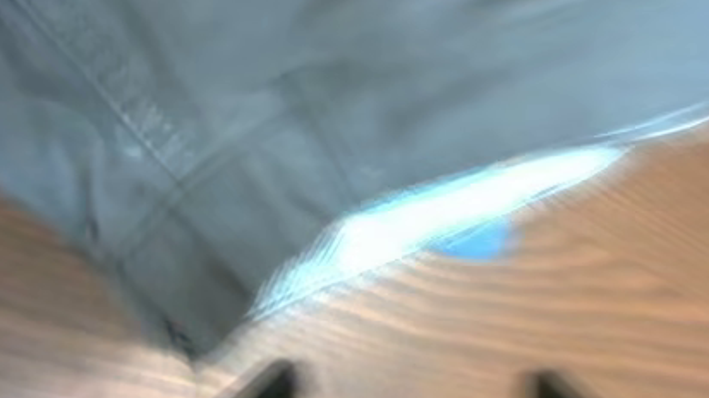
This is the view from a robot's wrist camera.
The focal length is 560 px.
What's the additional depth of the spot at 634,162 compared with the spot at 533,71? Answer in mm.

155

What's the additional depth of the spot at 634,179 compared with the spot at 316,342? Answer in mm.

56

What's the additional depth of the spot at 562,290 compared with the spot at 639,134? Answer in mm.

139

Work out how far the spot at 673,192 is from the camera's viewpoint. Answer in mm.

324

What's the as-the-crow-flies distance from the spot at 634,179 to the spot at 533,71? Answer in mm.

194

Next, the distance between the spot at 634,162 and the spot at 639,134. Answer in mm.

169

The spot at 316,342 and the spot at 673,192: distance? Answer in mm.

234

